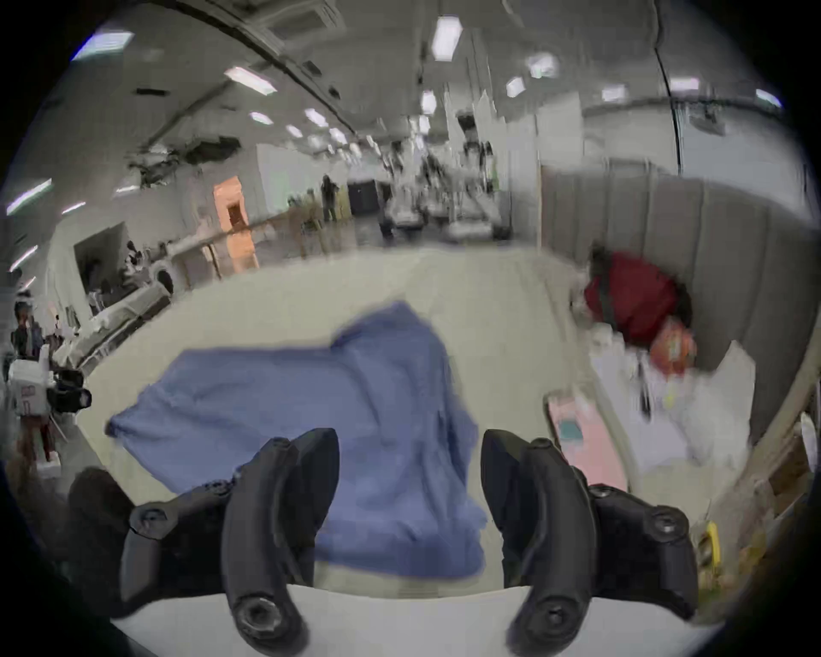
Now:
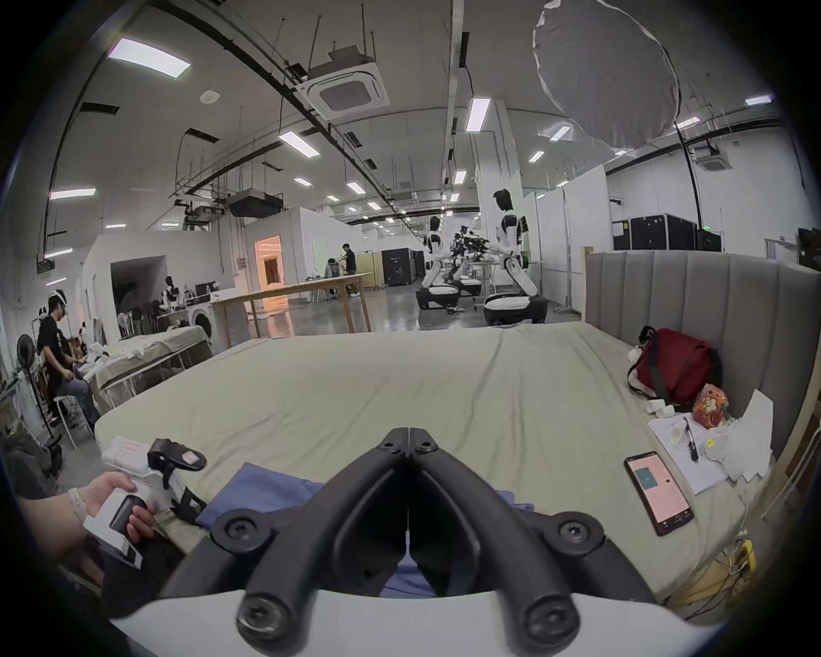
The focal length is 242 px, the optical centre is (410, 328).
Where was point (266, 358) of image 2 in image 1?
[211, 298]
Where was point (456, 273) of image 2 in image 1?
[423, 201]
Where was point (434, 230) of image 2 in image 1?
[397, 156]
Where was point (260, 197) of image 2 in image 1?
[215, 142]
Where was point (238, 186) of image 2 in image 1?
[192, 134]
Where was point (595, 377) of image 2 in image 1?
[532, 297]
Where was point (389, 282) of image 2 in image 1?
[356, 214]
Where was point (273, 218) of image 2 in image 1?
[230, 160]
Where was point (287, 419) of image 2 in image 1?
[211, 350]
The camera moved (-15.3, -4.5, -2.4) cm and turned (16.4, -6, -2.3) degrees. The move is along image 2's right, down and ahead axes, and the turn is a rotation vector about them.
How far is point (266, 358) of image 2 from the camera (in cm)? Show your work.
Same point in image 1: (211, 298)
Lens distortion: too large to triangulate
Depth by eye ≈ 99.2 cm
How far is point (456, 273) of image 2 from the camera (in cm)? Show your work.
Same point in image 1: (423, 201)
Lens distortion: too large to triangulate
Depth by eye ≈ 503.5 cm
